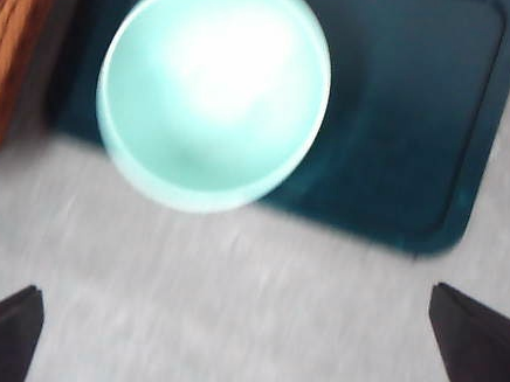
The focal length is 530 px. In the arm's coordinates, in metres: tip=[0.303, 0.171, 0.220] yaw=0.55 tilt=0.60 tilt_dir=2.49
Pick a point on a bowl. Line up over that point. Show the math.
Bowl: at (215, 76)
Spot straight below the gripper: (313, 286)
Offset right in the image ≈ -0.054 m
Offset up in the image ≈ 0.122 m
Image right, in the arm's axes = (cos(yaw), sin(yaw)) = (cos(0.55), sin(0.55)) = (0.853, 0.523)
Image up, in the arm's axes = (-sin(yaw), cos(yaw)) = (-0.523, 0.853)
Move = offset right · image right + offset up · image up = -0.054 · (0.853, 0.523) + 0.122 · (-0.523, 0.853) = (-0.110, 0.076) m
Target = tip + move = (0.303, 0.171) + (-0.110, 0.076) = (0.193, 0.247) m
Distance to move = √((-0.110)² + 0.076²) = 0.134 m
Lined up to begin with (within 0.02 m)? 0.134 ≥ 0.02, so no
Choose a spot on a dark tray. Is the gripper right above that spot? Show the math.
Dark tray: at (426, 41)
Spot straight below the gripper: (313, 286)
Offset right in the image ≈ 0.067 m
Offset up in the image ≈ 0.141 m
Image right, in the arm's axes = (cos(yaw), sin(yaw)) = (cos(0.55), sin(0.55)) = (0.853, 0.523)
Image up, in the arm's axes = (-sin(yaw), cos(yaw)) = (-0.523, 0.853)
Move = offset right · image right + offset up · image up = 0.067 · (0.853, 0.523) + 0.141 · (-0.523, 0.853) = (-0.017, 0.155) m
Target = tip + move = (0.303, 0.171) + (-0.017, 0.155) = (0.286, 0.326) m
Distance to move = √((-0.017)² + 0.155²) = 0.156 m
Lined up (within 0.02 m)? 0.156 ≥ 0.02, so no
